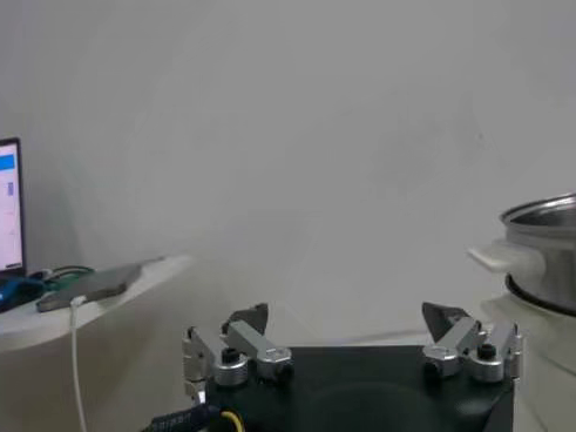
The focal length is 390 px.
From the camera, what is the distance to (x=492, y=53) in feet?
2.001

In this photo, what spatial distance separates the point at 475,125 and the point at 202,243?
529mm

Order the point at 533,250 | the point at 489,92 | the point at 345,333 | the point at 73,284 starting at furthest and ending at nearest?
the point at 345,333, the point at 489,92, the point at 73,284, the point at 533,250

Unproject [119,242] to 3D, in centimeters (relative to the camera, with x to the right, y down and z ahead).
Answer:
(-32.5, 5.2, 77.9)

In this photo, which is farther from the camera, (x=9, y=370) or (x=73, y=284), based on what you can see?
(x=9, y=370)

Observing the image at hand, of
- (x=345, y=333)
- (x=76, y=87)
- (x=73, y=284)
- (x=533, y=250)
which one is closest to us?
(x=533, y=250)

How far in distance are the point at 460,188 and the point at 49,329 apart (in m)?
0.592

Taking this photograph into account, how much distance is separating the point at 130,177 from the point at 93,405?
471mm

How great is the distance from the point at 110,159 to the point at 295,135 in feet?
1.183

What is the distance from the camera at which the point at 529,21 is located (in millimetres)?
595

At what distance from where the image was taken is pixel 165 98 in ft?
2.422

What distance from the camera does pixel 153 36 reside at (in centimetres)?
73.4

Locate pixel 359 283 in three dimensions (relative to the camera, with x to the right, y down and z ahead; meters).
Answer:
(0.129, 0.121, 0.684)

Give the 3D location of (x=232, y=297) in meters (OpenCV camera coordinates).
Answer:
(-0.102, 0.153, 0.737)

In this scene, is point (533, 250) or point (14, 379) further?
point (14, 379)

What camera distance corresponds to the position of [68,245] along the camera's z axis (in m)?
0.803

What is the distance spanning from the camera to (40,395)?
0.841m

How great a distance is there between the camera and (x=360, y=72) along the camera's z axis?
658 millimetres

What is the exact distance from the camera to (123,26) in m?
0.745

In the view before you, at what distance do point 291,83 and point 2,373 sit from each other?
33.15 inches

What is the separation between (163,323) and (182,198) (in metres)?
0.245

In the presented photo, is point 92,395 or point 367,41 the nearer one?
point 367,41

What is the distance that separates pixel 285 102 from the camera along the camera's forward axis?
0.690 m
